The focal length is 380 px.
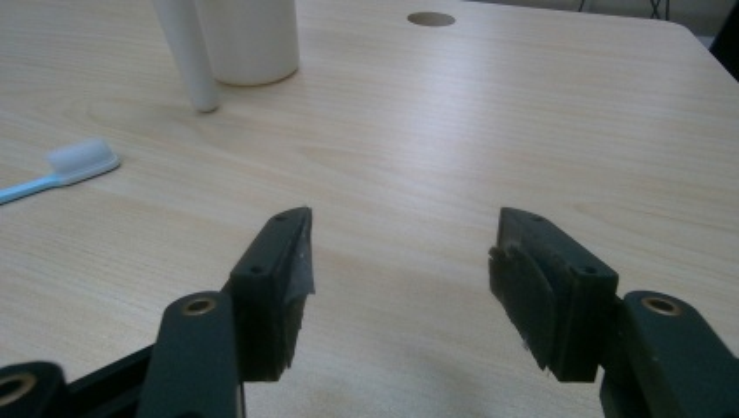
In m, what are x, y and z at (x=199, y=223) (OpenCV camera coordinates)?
(-0.077, 0.007, 0.173)

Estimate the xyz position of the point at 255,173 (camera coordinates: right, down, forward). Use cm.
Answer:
(-6.0, -1.9, 20.0)

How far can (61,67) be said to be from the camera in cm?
29.8

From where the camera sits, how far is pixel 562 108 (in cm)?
24.9

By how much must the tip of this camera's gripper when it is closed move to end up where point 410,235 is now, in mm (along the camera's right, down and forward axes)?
(9, 5, 55)

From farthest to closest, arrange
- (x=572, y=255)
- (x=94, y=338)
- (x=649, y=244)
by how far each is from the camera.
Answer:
(x=649, y=244), (x=94, y=338), (x=572, y=255)

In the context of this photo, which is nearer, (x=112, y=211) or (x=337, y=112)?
(x=112, y=211)

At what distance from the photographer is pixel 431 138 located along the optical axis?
22.3 centimetres

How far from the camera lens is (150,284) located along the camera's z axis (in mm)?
149

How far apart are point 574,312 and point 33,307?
17.9 cm

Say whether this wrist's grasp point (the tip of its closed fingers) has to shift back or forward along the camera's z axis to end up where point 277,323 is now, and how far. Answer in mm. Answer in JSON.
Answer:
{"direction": "back", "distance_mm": 43}

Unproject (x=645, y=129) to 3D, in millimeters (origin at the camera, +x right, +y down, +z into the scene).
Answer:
(170, -48, 231)

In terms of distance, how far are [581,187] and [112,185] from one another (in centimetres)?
23.9

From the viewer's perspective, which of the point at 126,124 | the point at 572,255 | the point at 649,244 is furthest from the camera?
the point at 126,124

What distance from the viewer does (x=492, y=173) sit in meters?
0.199

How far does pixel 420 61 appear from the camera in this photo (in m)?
0.307

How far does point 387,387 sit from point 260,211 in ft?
0.324

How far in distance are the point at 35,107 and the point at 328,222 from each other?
0.231 m

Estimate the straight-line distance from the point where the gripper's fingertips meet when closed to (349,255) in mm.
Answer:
52

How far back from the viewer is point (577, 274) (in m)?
0.068

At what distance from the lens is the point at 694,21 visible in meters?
1.122

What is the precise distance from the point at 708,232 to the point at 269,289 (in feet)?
0.645

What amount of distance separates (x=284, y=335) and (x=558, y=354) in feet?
0.173

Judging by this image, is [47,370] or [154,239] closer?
[47,370]

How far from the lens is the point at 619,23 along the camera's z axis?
38.0cm

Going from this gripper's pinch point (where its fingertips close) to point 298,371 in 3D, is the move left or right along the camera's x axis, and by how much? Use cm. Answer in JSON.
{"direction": "left", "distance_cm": 3.2}

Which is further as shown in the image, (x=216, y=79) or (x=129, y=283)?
(x=216, y=79)
